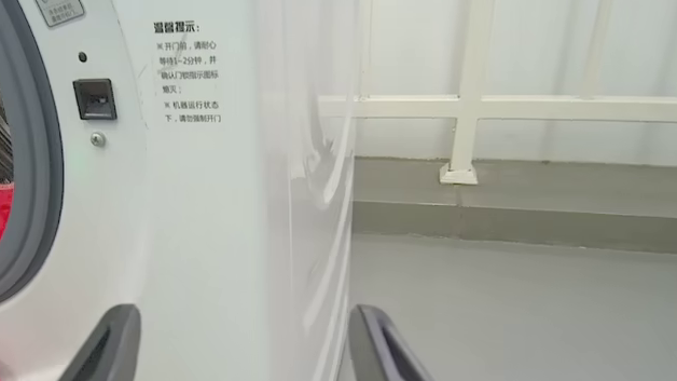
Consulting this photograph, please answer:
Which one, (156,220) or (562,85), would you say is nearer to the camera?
(156,220)

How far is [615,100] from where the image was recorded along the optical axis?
1.044 meters

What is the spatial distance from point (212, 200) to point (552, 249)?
2.959ft

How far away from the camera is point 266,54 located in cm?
24.3

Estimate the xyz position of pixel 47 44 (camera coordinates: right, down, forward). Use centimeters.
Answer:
(-15.1, -7.8, 25.7)

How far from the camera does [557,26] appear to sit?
105.9 cm

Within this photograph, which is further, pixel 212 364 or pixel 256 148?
pixel 212 364

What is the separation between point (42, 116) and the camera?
0.898 ft

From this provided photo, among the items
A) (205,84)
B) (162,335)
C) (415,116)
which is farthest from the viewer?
(415,116)

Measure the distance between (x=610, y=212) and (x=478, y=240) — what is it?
219 mm

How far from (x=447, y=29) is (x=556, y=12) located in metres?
0.188

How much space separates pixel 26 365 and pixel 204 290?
19.8cm

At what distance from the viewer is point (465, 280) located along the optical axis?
3.154 ft

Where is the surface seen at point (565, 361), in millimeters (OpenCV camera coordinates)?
(304, 235, 783)

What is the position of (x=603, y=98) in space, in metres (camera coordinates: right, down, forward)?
(0.458, -0.160, 1.064)

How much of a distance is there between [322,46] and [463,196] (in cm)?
72.3

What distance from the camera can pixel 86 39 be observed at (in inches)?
9.99

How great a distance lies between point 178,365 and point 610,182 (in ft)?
3.321

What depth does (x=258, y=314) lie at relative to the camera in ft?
0.948

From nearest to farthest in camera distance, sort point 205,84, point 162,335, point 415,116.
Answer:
point 205,84 < point 162,335 < point 415,116

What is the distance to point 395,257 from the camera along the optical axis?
102.4 centimetres

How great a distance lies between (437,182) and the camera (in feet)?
3.597

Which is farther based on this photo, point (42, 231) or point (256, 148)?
point (42, 231)
